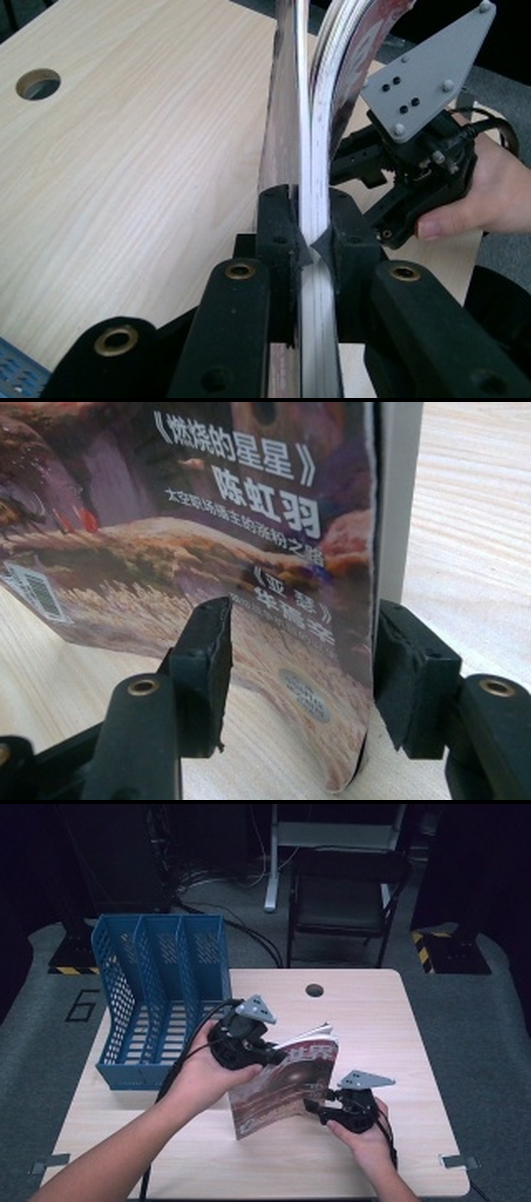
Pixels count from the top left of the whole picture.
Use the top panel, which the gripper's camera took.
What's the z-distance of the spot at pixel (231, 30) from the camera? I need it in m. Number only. 0.484
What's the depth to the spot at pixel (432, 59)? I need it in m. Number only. 0.207
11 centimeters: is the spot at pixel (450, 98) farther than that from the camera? yep
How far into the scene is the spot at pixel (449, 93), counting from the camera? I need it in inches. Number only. 7.8
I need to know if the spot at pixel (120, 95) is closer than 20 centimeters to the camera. nope
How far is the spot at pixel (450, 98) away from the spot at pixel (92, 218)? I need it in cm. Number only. 32.4
